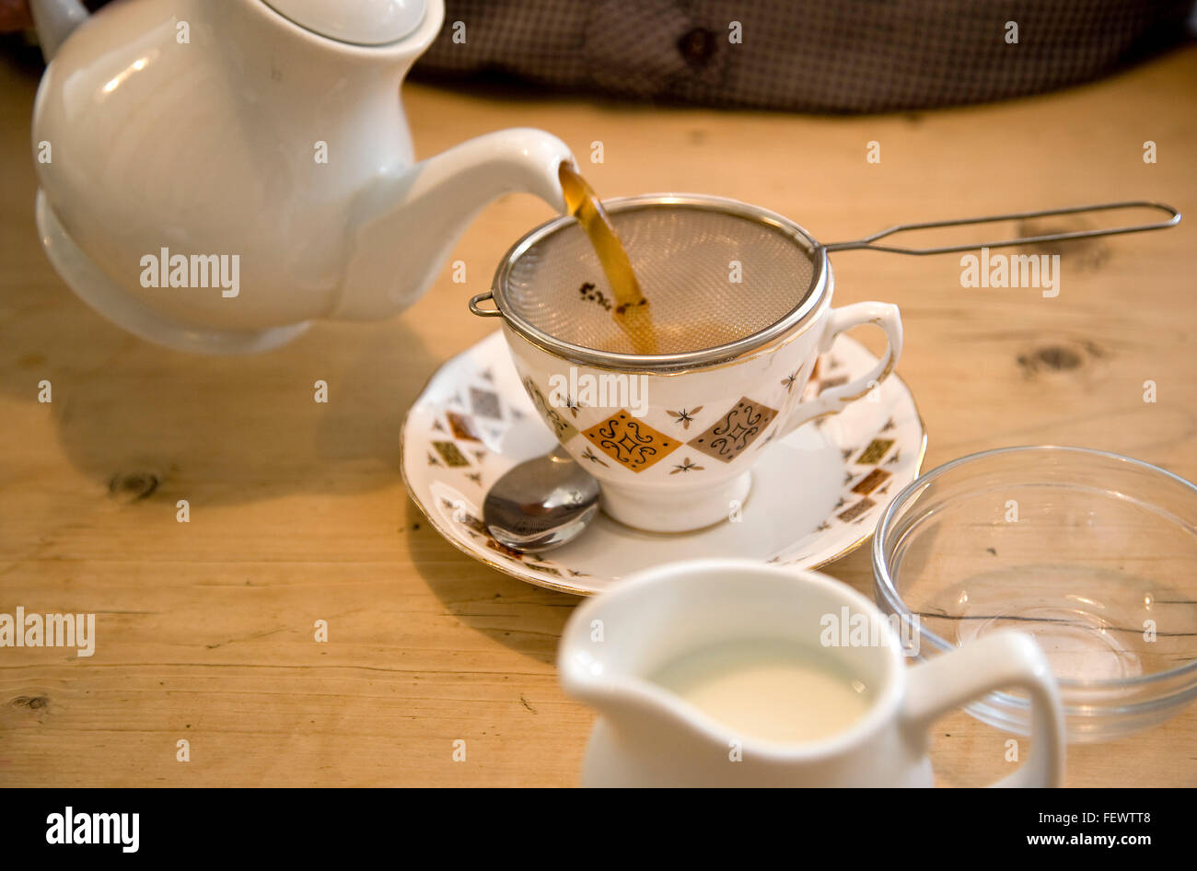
(1) how far away is the saucer from the camera in this shot
Give it in centimeters. Tell me briefly.
Solution: The saucer sits 42.6 cm from the camera.
(2) how far away is the tea strainer from the camera in this shot
Give it in centimeters. Tell me briefly.
Solution: The tea strainer sits 44.6 cm from the camera.
(3) how far away is the strainer metal rim from the camera in this shot
Give it in centimeters. Tell me briefly.
Solution: The strainer metal rim sits 38.3 cm from the camera.
(4) how far away is the strainer wire handle at pixel <1009, 216> from the camera in this shot
Give it in centimeters. Tell me briefly.
Solution: The strainer wire handle at pixel <1009, 216> sits 41.6 cm from the camera.
(5) how far away is the spot at <952, 379> from the camera in this shot
Give it in centimeters. Tell me briefly.
Solution: The spot at <952, 379> sits 48.1 cm from the camera.
(6) how far away is the teapot spout at pixel <437, 214> from the camera in this shot
Give it in centimeters. Tell me briefly.
Solution: The teapot spout at pixel <437, 214> sits 43.1 cm from the camera.
(7) Work out how far the spot at <194, 271> is from the camera's viewpoint. Give it in centimeters. Tell me briefly.
Solution: The depth of the spot at <194, 271> is 42.7 cm.
